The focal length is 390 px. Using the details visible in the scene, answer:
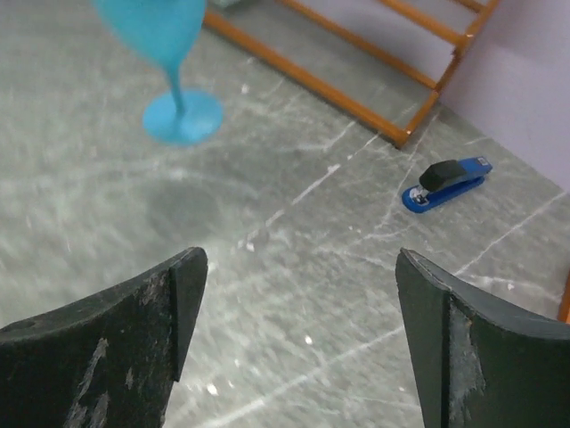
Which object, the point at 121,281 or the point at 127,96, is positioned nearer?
the point at 121,281

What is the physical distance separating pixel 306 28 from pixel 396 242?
1.471 ft

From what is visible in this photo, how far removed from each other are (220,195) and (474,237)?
0.324m

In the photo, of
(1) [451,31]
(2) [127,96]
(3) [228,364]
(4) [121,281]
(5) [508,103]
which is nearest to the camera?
(3) [228,364]

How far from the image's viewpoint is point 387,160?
53.4 centimetres

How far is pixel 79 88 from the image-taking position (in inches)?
19.39

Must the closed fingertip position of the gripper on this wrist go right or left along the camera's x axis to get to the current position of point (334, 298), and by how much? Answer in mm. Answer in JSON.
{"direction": "right", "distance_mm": 45}

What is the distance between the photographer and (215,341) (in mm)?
347

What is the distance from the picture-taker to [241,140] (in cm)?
49.8

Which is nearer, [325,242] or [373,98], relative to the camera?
[325,242]

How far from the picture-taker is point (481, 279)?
0.445m

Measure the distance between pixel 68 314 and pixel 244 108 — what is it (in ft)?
1.546

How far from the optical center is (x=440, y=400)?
0.097 meters

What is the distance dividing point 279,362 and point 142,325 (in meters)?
0.268

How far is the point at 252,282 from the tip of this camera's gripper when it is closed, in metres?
0.245

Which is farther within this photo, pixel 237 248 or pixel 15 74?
pixel 15 74

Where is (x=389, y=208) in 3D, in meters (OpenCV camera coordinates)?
(0.133, -0.007, 0.481)

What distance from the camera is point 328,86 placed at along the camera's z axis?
57.0 centimetres

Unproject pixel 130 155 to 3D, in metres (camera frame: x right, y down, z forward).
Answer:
(-0.173, -0.066, 0.449)

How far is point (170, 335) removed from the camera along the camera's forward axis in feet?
0.393

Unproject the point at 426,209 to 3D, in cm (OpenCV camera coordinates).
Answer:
(18.4, -0.5, 49.0)

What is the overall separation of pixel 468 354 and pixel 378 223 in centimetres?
39.4

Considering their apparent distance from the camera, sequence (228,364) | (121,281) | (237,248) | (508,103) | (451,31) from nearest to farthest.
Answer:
1. (228,364)
2. (121,281)
3. (237,248)
4. (451,31)
5. (508,103)

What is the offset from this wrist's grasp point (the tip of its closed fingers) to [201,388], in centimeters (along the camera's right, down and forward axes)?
(-7.4, 12.5, 17.3)

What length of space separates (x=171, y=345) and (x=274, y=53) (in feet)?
1.794

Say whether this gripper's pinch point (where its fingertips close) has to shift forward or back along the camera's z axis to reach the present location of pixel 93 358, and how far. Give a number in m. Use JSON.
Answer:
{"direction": "back", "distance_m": 0.070}

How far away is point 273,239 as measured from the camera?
1.380 feet
